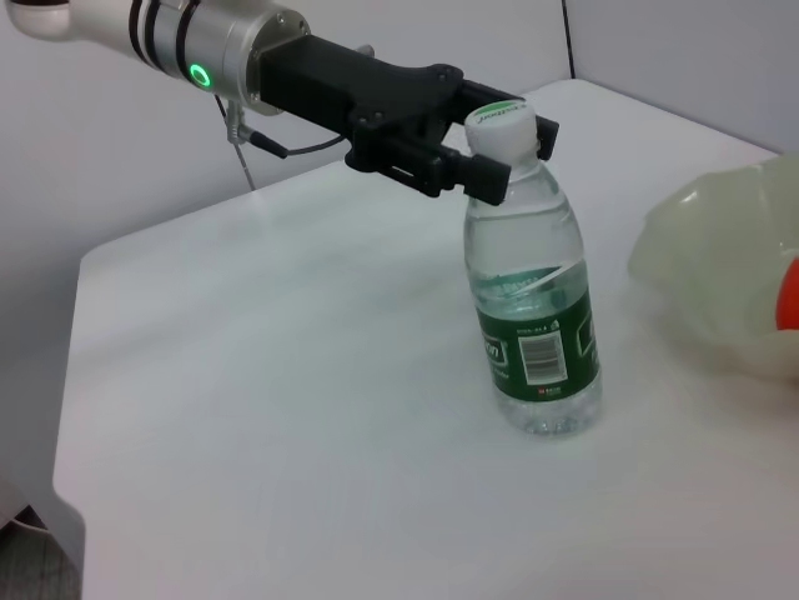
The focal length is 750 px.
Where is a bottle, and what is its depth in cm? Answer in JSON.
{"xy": [534, 313], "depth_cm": 37.4}
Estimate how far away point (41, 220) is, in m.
0.80
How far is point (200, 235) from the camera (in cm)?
78.2
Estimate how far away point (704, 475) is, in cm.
37.1
